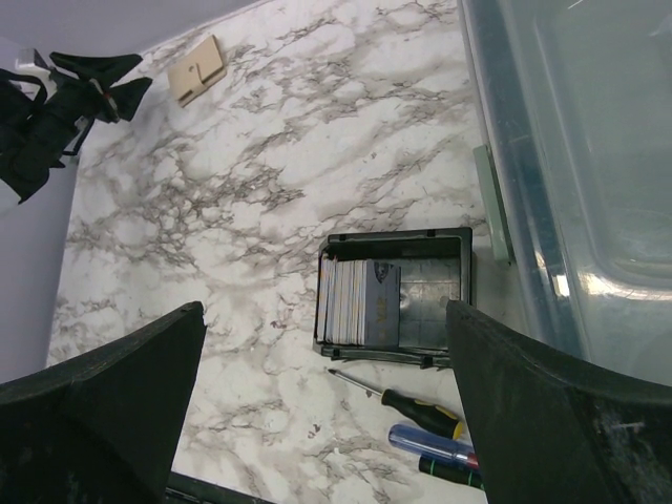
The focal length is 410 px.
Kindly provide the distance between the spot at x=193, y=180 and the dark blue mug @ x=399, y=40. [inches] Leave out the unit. Not in view.
Which is more close to camera, the spot at x=79, y=331 or the large translucent bin @ x=588, y=158? large translucent bin @ x=588, y=158
